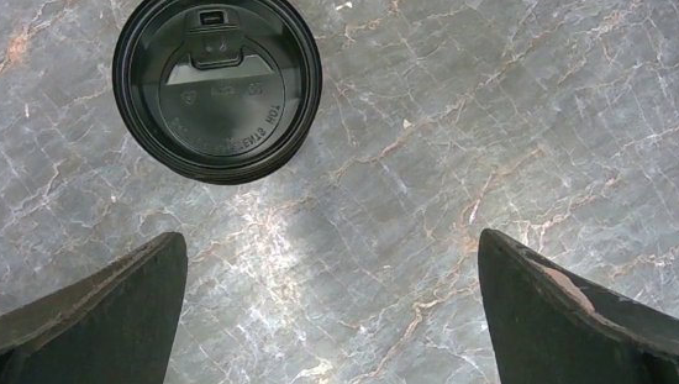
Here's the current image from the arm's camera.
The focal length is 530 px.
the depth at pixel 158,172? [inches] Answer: 12.1 inches
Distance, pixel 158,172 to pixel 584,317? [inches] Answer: 10.5 inches
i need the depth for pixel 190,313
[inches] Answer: 12.3 inches
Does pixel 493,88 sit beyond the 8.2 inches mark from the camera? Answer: yep
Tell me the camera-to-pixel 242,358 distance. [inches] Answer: 12.4 inches
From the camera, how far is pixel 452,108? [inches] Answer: 11.8 inches
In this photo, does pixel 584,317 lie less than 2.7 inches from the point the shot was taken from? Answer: nope
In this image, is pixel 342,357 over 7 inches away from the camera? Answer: yep
